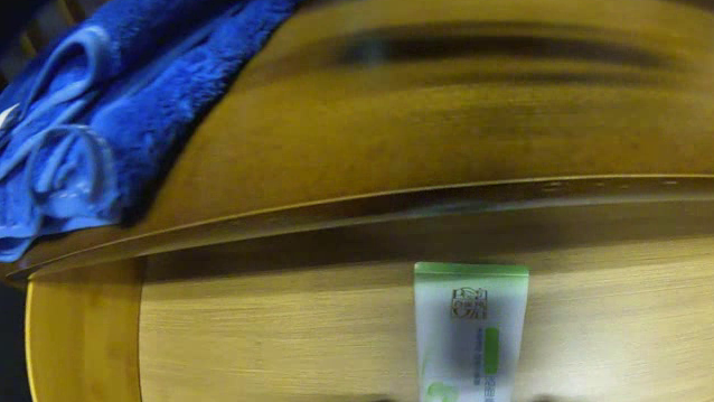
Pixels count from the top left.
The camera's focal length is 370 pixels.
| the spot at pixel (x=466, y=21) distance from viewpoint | 11 centimeters. |
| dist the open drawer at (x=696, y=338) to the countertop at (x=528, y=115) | 17 centimeters. |
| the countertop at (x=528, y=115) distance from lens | 8 centimeters. |
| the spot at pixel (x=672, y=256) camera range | 14 centimeters. |
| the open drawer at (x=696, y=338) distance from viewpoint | 11 centimeters. |
